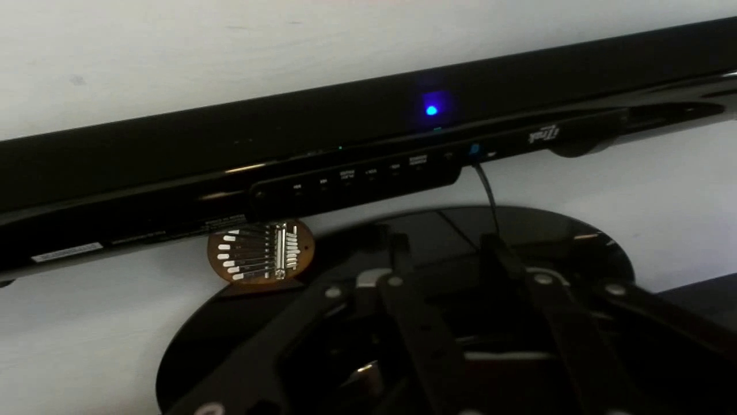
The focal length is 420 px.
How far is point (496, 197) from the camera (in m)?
0.333
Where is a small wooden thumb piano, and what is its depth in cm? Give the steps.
Pixel: (262, 254)
Opposite edges: (208, 260), (315, 248)
Apparent size = √((315 - 208)² + (260 - 248)²) = 108 px
True size ≈ 7.0 cm
Distance from the camera = focal length × true size / apparent size = 420 × 7.0 / 108 = 27.2 cm
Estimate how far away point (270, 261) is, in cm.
28.0
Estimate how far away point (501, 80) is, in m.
0.241
